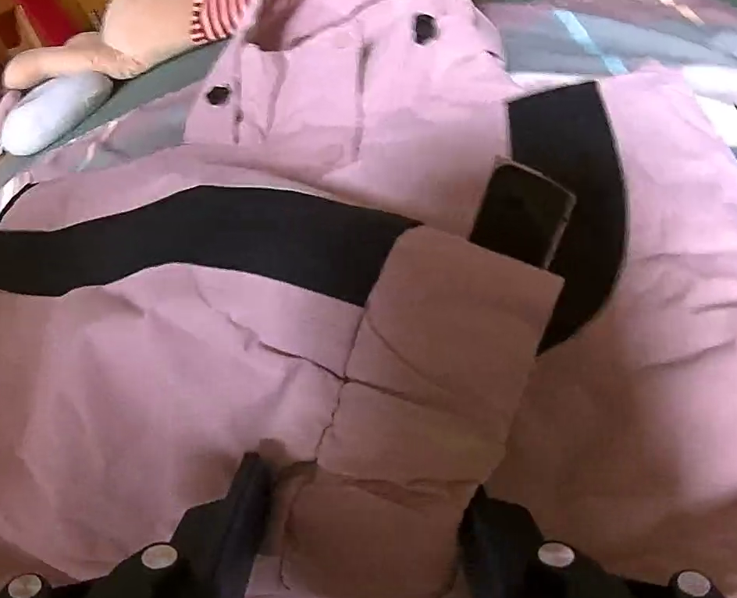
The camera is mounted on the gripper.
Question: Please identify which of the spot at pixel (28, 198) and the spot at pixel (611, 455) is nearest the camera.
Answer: spot at pixel (611, 455)

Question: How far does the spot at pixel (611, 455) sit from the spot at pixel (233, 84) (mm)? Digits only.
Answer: 331

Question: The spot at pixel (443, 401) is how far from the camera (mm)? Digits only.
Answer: 106

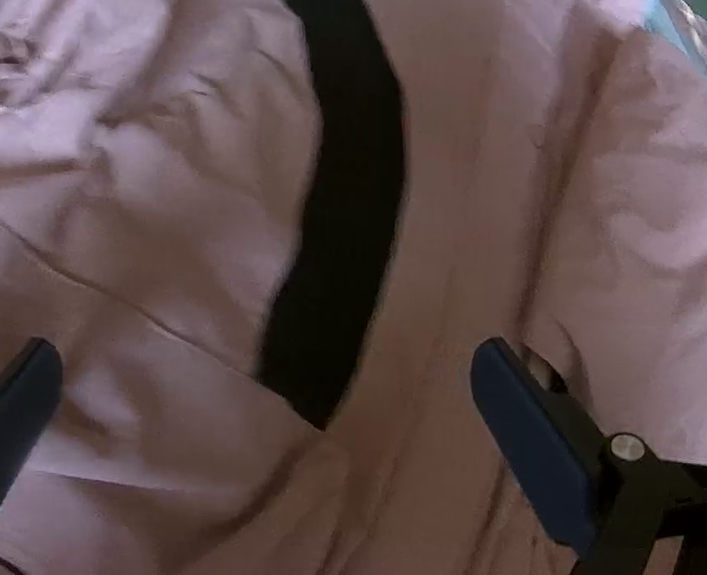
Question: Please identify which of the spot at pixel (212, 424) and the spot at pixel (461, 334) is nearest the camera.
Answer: spot at pixel (212, 424)

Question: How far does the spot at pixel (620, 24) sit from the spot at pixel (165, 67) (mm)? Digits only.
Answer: 377

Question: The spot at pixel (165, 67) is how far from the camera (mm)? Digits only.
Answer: 150

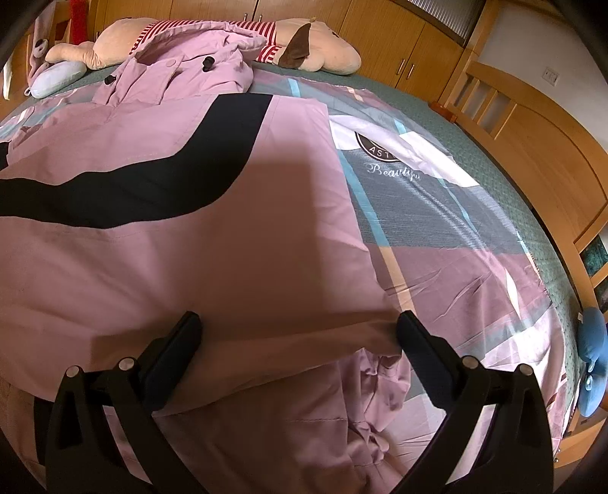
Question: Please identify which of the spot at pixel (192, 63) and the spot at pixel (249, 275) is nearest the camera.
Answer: spot at pixel (249, 275)

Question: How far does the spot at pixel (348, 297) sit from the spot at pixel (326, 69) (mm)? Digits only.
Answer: 820

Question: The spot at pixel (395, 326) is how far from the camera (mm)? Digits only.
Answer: 105

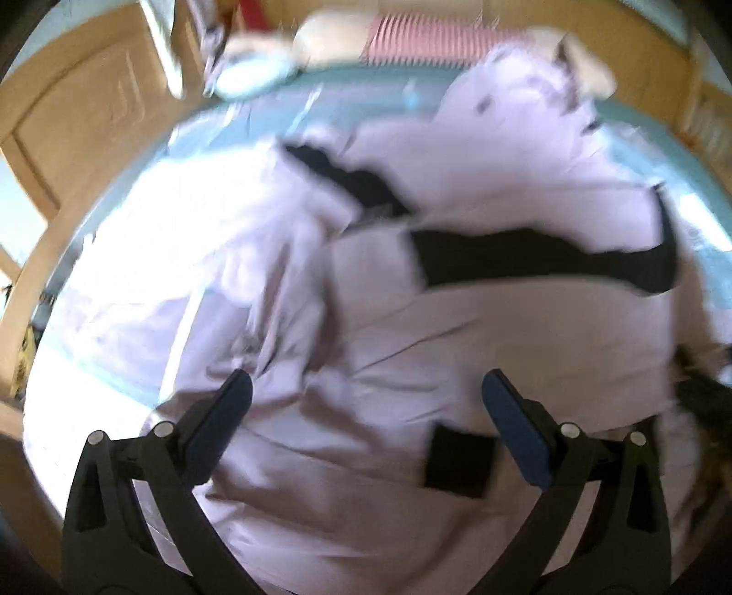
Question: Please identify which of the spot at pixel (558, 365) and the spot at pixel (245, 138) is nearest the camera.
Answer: spot at pixel (558, 365)

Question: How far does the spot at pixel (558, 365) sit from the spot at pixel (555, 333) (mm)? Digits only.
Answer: 23

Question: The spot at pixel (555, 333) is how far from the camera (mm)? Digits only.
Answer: 155

